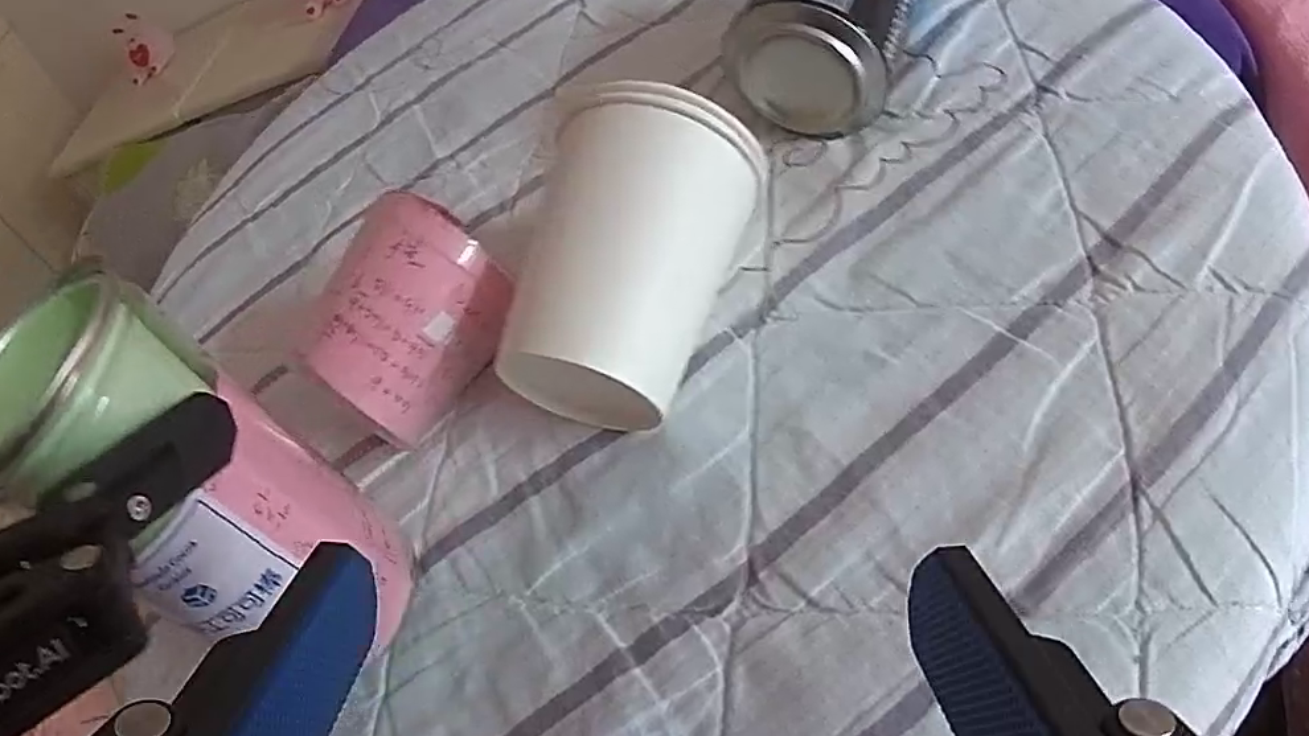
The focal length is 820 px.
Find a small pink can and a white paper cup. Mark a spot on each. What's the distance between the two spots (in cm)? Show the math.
Small pink can: pixel (406, 319), depth: about 25.2 cm
White paper cup: pixel (656, 176), depth: about 23.7 cm
Offset across the image: about 8.9 cm
Depth offset = 25.2 - 23.7 = 1.5 cm
Straight-line distance = sqrt(offset across the image^2 + depth offset^2) = sqrt(8.9^2 + 1.5^2) = 9.0 cm
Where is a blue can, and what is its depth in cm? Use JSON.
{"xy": [811, 50], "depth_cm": 27.3}
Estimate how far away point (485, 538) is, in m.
0.25
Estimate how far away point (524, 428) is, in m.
0.27
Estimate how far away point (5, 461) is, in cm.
13.6
